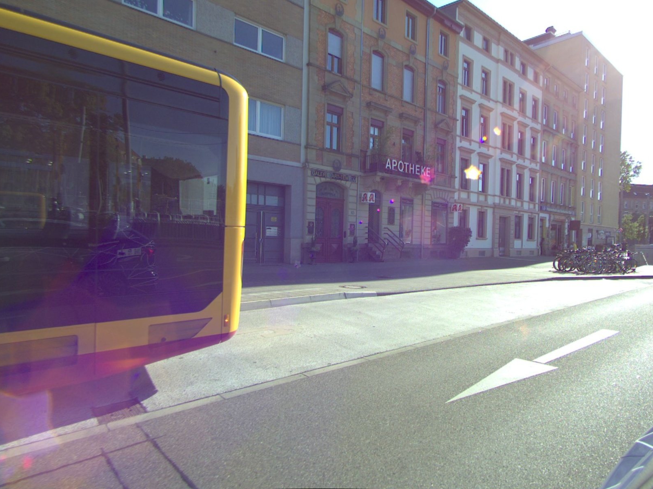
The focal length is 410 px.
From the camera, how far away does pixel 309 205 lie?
63.0ft

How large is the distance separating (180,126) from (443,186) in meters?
24.1

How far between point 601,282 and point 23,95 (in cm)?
1641

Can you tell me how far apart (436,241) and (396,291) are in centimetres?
1678

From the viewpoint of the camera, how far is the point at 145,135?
3991mm

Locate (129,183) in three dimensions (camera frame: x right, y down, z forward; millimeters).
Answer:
(-1784, -530, 3648)

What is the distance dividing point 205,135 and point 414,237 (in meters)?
21.6

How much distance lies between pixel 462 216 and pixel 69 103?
27.9 m

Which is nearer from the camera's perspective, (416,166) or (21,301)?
(21,301)

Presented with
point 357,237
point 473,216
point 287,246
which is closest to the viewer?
point 287,246

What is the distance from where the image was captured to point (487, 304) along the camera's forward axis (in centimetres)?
919

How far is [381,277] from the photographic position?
44.1ft

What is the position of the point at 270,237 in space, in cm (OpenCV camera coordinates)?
(-258, -30, 1880)

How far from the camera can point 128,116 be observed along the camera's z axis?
12.0 ft

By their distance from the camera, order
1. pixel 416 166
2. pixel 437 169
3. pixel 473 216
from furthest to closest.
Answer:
1. pixel 473 216
2. pixel 437 169
3. pixel 416 166

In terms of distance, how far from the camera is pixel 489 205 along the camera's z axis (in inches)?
1212

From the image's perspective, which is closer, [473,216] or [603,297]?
[603,297]

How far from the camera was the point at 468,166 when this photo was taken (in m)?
28.9

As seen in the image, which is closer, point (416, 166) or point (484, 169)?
point (416, 166)

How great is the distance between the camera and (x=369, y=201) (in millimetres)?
22218

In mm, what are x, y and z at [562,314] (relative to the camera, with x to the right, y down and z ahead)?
(4791, 1376, 8285)

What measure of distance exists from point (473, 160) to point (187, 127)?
28.2 meters

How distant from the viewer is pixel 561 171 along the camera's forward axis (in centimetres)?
3963
